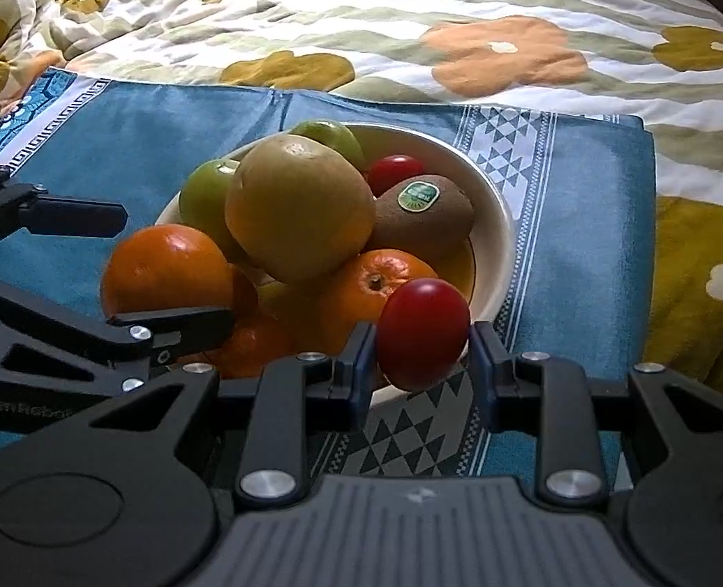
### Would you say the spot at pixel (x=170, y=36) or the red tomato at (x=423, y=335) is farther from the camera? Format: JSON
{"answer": "spot at pixel (x=170, y=36)"}

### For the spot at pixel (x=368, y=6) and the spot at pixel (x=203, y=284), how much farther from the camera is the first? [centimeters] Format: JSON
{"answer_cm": 74.6}

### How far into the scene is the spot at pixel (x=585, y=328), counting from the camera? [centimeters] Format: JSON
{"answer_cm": 24.3}

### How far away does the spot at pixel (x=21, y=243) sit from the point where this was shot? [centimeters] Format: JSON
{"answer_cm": 35.5}

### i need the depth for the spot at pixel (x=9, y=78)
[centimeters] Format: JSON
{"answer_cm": 92.9}

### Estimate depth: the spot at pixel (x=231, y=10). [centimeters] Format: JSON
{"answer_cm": 103.3}

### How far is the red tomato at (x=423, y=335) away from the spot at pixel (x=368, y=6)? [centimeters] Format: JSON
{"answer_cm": 101.2}

